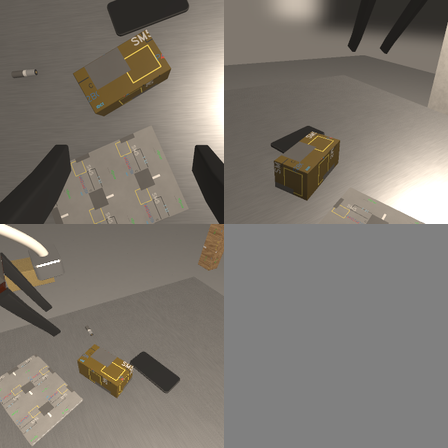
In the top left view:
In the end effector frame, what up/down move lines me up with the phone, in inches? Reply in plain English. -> A correction of 3.8 inches up.
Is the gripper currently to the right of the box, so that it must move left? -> Yes
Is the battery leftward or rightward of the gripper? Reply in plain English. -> From what I can see, left.
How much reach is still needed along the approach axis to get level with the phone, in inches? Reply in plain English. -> 15.0 inches.
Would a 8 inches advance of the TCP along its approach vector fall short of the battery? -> Yes
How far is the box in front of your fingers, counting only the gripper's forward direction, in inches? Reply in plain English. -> The box: 10.4 inches.
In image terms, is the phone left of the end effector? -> No
